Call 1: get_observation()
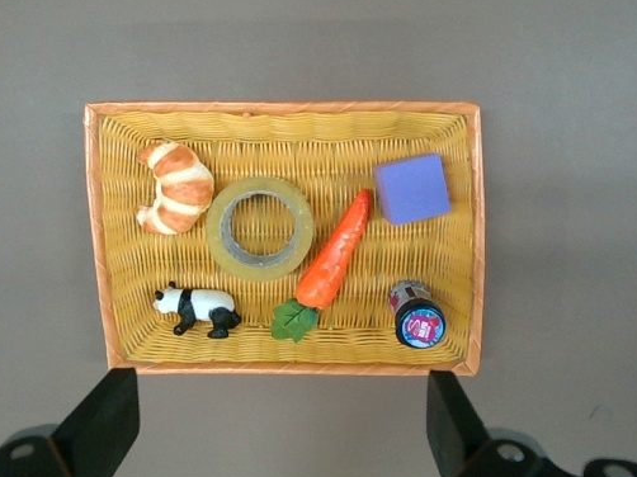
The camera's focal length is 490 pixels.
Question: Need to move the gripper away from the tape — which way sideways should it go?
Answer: Right

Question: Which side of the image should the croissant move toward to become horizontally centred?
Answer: Right

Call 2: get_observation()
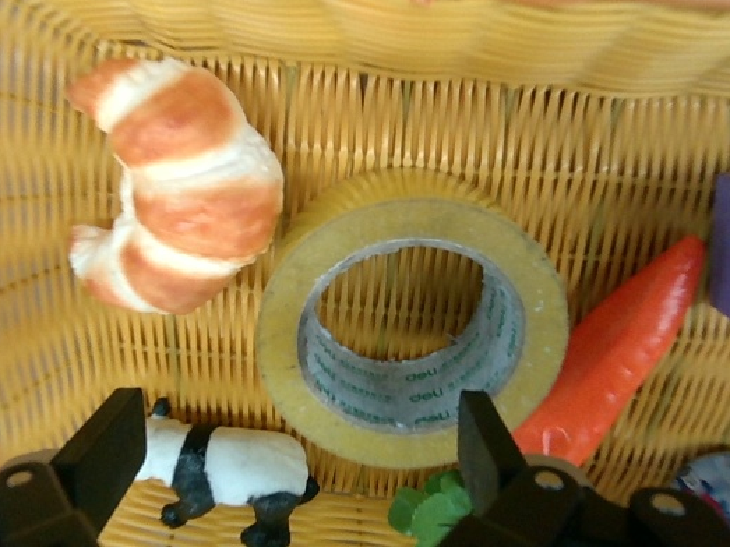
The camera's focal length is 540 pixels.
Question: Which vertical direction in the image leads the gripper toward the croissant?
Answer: Up

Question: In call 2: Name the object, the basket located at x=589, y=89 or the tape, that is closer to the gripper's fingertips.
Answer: The tape

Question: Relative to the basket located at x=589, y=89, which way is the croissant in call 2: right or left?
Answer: Left

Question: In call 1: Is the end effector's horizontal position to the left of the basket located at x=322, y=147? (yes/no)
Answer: Yes

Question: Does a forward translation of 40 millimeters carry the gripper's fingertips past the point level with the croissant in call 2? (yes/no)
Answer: Yes

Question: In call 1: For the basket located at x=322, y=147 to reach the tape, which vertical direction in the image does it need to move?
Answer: Down

